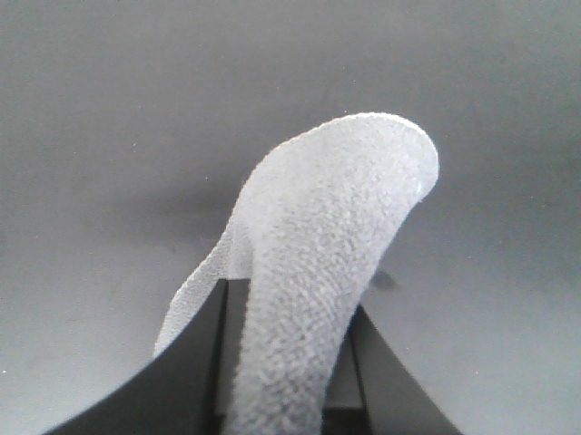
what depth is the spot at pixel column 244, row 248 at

The depth of the spot at pixel column 244, row 248 is 4.5in.

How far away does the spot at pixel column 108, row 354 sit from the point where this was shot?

The spot at pixel column 108, row 354 is at a depth of 10.3in.

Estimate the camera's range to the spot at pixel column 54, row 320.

The spot at pixel column 54, row 320 is at a depth of 10.3in.

